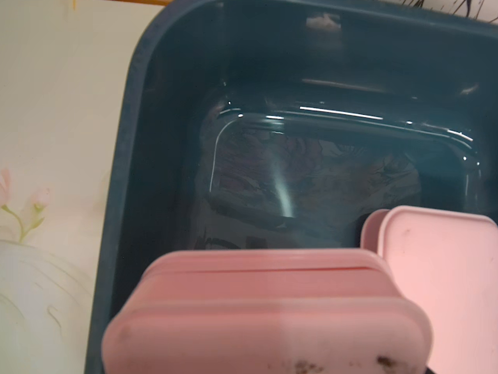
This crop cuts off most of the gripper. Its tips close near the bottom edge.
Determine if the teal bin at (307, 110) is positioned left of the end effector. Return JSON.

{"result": false}

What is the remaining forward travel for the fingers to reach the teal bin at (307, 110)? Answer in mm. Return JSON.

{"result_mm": 140}

